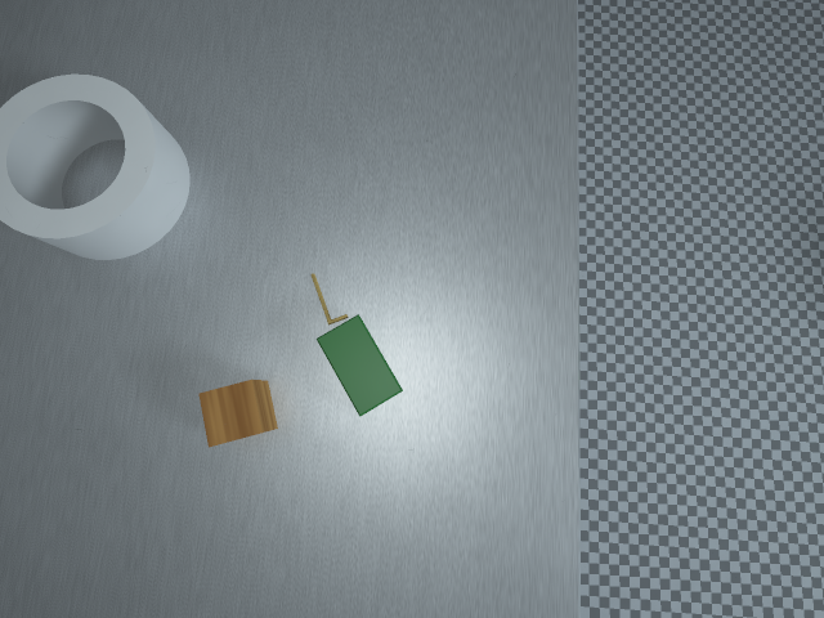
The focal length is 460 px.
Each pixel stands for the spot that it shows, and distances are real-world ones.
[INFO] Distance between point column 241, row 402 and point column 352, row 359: 2.8 inches
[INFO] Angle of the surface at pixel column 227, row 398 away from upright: 90 deg
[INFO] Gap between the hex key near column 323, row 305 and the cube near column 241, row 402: 2.2 inches
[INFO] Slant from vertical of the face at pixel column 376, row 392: 90 deg
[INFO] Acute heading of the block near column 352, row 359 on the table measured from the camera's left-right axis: 59 deg
